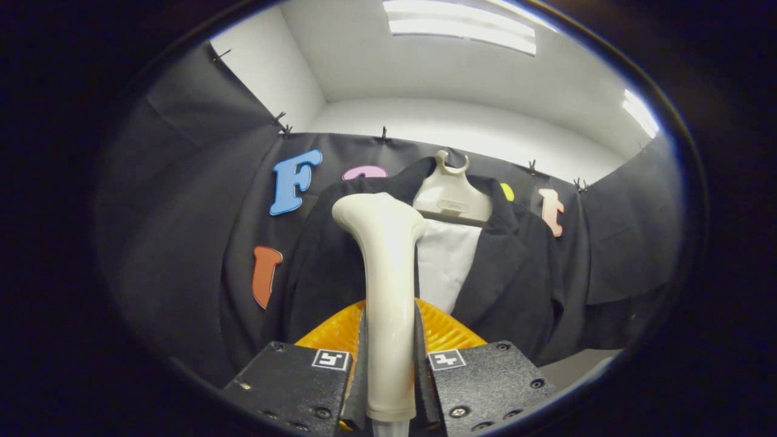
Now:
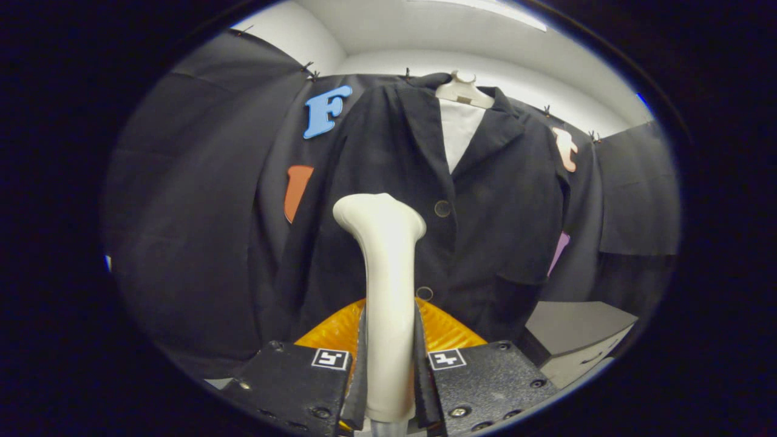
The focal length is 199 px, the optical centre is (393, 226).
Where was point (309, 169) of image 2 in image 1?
[276, 253]
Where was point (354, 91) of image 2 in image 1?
[324, 158]
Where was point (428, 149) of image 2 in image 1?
hidden
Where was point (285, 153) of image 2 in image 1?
[250, 228]
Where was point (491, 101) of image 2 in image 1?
[487, 203]
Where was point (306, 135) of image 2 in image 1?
[272, 210]
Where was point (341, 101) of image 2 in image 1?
[310, 170]
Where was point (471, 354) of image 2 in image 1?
on the gripper
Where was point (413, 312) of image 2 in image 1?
on the gripper
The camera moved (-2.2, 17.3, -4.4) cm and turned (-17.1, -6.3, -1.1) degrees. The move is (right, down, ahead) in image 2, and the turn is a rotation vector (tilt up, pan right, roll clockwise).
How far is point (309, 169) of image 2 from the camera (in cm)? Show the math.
Match in image 1: (276, 253)
Lens distortion: too large to triangulate
Estimated depth ≈ 74.8 cm
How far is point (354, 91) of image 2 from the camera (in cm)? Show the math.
Match in image 1: (324, 158)
Lens distortion: too large to triangulate
Estimated depth ≈ 76.7 cm
